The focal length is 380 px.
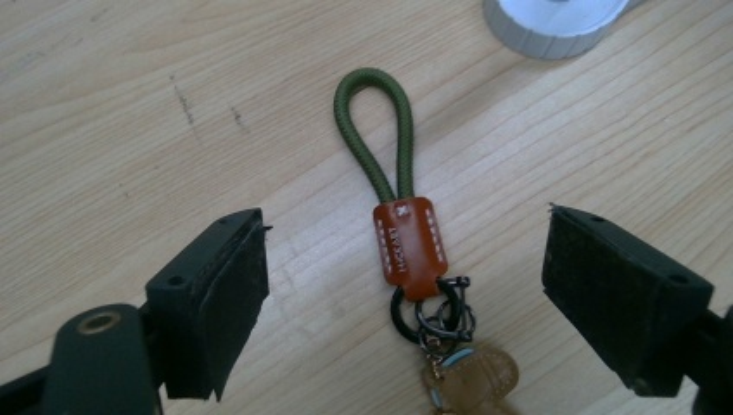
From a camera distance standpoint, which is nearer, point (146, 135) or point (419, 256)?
point (419, 256)

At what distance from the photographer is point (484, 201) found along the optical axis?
159 mm

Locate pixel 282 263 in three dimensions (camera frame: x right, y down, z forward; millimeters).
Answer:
(-36, 24, 161)

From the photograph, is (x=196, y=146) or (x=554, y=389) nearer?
(x=554, y=389)

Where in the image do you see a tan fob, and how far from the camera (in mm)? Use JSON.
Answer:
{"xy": [471, 377], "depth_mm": 140}

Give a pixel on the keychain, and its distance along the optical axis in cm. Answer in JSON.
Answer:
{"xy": [407, 241], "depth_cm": 14.6}

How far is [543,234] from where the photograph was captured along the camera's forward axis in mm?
154

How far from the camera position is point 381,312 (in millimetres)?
154

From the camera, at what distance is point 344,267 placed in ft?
0.519

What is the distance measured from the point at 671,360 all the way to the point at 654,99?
0.138 m

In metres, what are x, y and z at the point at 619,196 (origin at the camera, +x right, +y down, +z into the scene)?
(0.105, -0.005, 0.154)

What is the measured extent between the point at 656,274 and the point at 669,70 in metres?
0.145

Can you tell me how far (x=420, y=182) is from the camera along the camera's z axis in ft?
0.533

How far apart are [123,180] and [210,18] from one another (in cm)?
9.0

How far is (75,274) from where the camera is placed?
16.7 centimetres

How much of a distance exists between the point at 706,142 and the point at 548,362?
11.3 cm

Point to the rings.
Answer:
(433,315)

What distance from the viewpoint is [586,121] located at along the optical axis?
0.161 metres

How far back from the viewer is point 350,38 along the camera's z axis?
178 millimetres

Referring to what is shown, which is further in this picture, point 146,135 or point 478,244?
point 146,135
